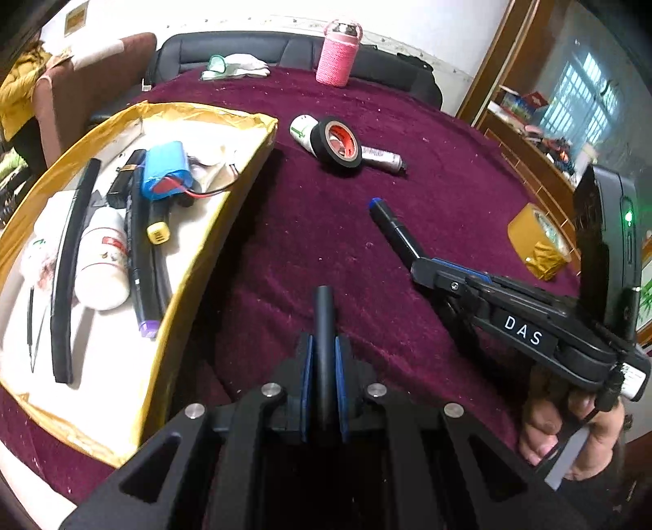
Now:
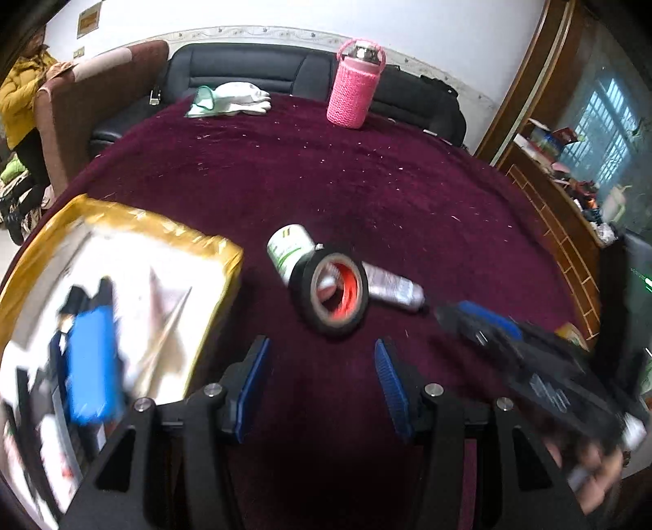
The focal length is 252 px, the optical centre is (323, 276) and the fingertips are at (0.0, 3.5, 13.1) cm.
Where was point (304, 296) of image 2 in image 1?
[321, 137]
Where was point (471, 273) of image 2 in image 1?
[442, 168]
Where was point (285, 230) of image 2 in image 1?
[302, 117]
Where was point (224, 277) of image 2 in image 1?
[267, 130]
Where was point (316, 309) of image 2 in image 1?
[329, 146]
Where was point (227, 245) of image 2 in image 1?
[266, 116]
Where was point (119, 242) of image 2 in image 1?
[176, 127]
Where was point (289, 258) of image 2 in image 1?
[306, 129]
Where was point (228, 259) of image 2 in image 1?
[268, 121]
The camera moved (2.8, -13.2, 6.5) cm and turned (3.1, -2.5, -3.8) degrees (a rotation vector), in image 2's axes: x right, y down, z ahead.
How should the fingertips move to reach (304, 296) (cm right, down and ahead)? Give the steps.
In image 1: (321, 137)
Lens distortion: too large to triangulate
Depth ≈ 15.5 cm
Right of the camera = (x - centre x) * depth / focal length = (304 - 323) * 15.5 / 252 = -1.2 cm
Down from the camera = (y - centre y) * depth / focal length = (296 - 276) * 15.5 / 252 = 1.2 cm
Offset = (right, down, depth) - fingertips = (-1.2, 1.2, 15.5) - (0.0, 3.5, 13.1) = (-1.2, -2.3, 2.4) cm
Between the fingers? no
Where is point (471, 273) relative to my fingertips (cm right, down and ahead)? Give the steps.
In image 1: (442, 168)
Lens distortion: too large to triangulate
Depth ≈ 26.6 cm
Right of the camera ≈ 17.8 cm
Down from the camera ≈ -0.3 cm
Offset = (right, down, depth) - fingertips = (17.8, -0.3, 26.6) - (0.0, 3.5, 13.1) = (17.8, -3.8, 13.5) cm
Between the fingers? no
